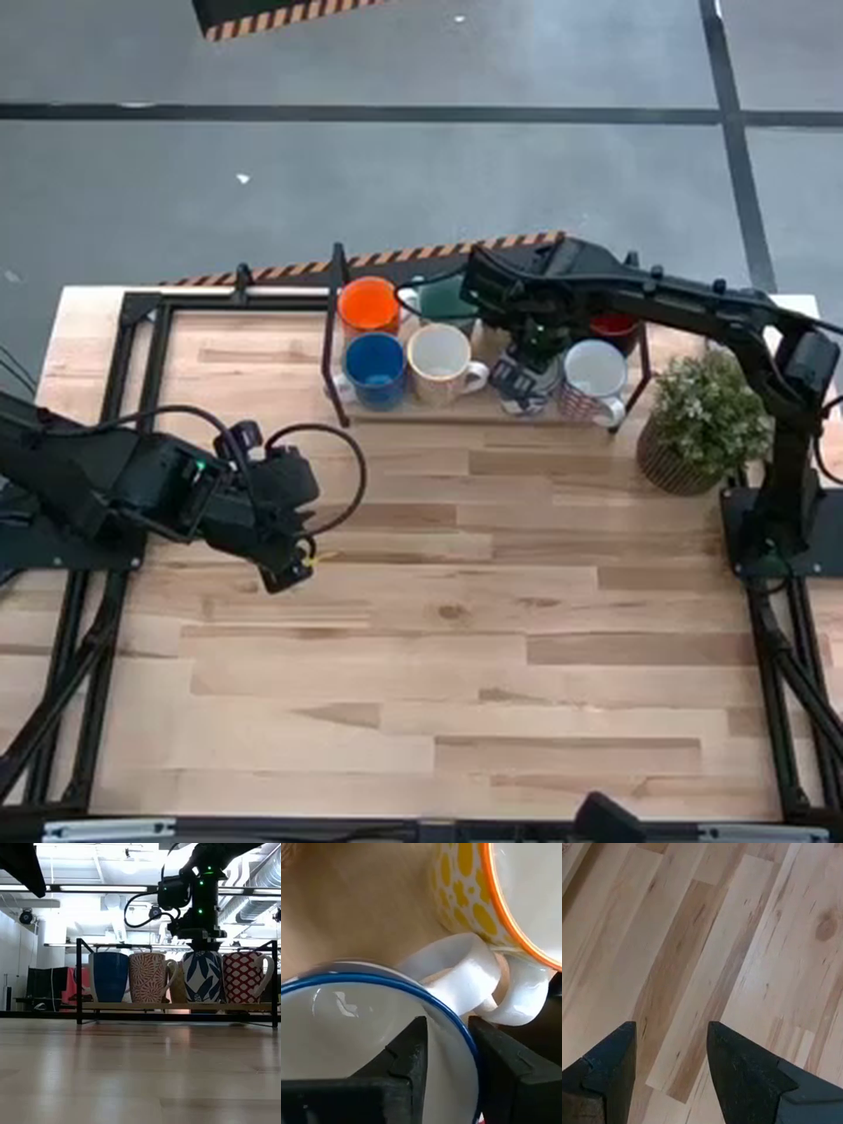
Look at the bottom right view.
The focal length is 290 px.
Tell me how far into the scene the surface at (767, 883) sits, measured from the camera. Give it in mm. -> The depth is 339mm.
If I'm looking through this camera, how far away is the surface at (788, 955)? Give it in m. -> Maybe 0.319m.
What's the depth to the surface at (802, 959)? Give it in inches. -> I'd estimate 12.5in.
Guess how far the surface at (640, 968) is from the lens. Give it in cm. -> Close to 31.2cm.
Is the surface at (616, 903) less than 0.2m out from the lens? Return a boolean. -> False
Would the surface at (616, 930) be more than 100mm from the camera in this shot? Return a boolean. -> True
